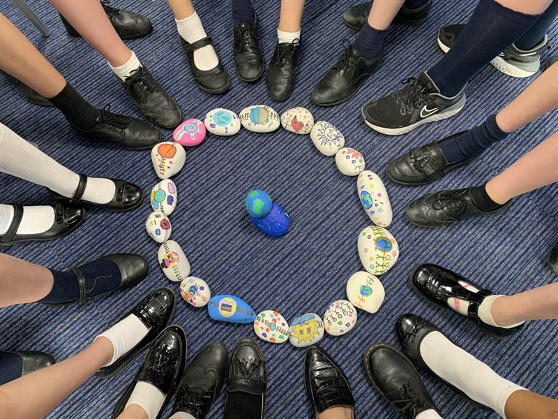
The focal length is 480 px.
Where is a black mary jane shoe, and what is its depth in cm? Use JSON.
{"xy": [452, 288], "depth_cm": 103.0}
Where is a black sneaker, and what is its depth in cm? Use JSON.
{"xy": [411, 107], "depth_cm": 114.4}
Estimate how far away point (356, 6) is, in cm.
128.1
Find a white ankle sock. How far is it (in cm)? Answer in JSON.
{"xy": [194, 35], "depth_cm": 117.5}
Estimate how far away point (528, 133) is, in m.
1.184
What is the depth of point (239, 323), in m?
1.050
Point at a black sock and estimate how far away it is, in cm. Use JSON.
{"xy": [93, 282], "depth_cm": 100.9}
